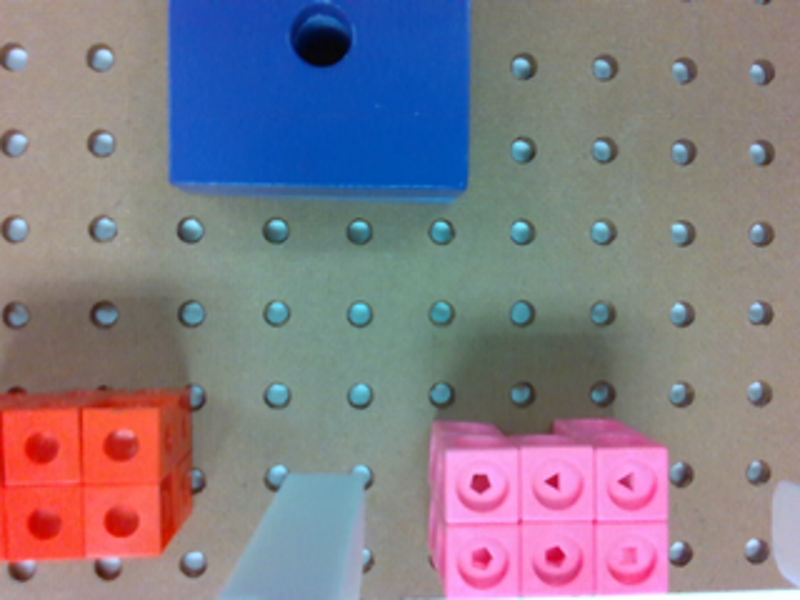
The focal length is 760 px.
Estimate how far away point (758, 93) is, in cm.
24.4
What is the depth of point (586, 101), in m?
0.24
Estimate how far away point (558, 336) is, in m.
0.24
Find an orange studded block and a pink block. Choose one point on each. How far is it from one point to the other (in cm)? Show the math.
Orange studded block: at (43, 516), depth: about 19.6 cm
Pink block: at (631, 551), depth: about 20.8 cm
Difference across the image: about 15.3 cm
Depth difference = 20.8 - 19.6 = 1.2 cm
Total distance = sqrt(difference across the image^2 + depth difference^2) = sqrt(15.3^2 + 1.2^2) = 15.3 cm
